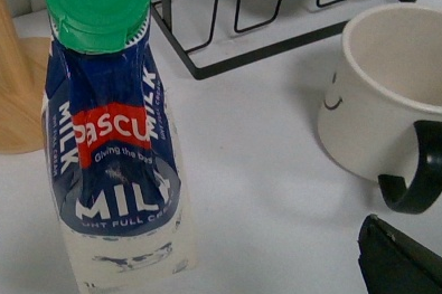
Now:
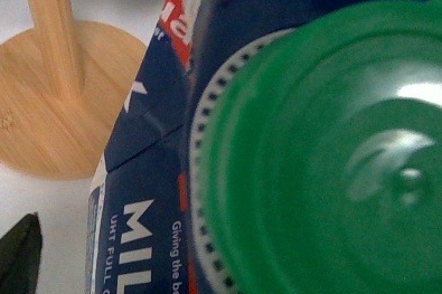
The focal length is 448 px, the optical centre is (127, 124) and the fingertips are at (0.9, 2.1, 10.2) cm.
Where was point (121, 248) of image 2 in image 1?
[60, 127]
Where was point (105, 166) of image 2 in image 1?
[47, 96]
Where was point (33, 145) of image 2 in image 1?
[2, 130]
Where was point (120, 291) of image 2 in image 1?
[61, 145]
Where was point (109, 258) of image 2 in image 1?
[54, 135]
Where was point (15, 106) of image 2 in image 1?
out of view
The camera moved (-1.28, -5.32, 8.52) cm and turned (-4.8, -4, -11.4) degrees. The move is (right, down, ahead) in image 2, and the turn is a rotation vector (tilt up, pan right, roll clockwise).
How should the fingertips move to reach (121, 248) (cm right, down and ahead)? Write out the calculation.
Match in image 1: (60, 127)
Lens distortion: small
With the camera's turn undone = (60, 127) rotated by (4.8, 4, 11.4) degrees = (96, 80)
Shift in y = 80 - 248 = -168 px
Pixels from centre = 80 - 124 = -44 px
Depth = (focal length * move down - pixels from centre * move ahead) / shift = (448 * (-5.32) - (-44) * 8.52) / (-168) = (-2383.36 - (-374.88)) / (-168) = -2008.48 / (-168) = 12.0 cm
Right of the camera = (x - centre x) * depth / focal length = (121 - 127) * 12.0 / 448 = -0.2 cm
Down from the camera = (y - centre y) * depth / focal length = (248 - 124) * 12.0 / 448 = 3.3 cm
From the fingertips = (right, down, depth) - fingertips = (-0.2, 3.3, 12.0) - (0.9, 2.1, 10.2) = (-1.1, 1.2, 1.8) cm
Between the fingers? no
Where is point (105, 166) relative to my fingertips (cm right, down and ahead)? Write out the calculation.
Match in image 1: (47, 96)
Lens distortion: small
With the camera's turn undone = (47, 96) rotated by (4.8, 4, 11.4) degrees = (89, 46)
Shift in y = 46 - 166 = -120 px
Pixels from centre = 46 - 124 = -78 px
Depth = (focal length * move down - pixels from centre * move ahead) / shift = (448 * (-5.32) - (-78) * 8.52) / (-120) = (-2383.36 - (-664.56)) / (-120) = -1718.8 / (-120) = 14.3 cm
Right of the camera = (x - centre x) * depth / focal length = (105 - 127) * 14.3 / 448 = -0.7 cm
Down from the camera = (y - centre y) * depth / focal length = (166 - 124) * 14.3 / 448 = 1.3 cm
From the fingertips = (right, down, depth) - fingertips = (-0.7, 1.3, 14.3) - (0.9, 2.1, 10.2) = (-1.6, -0.8, 4.1) cm
Between the fingers? no
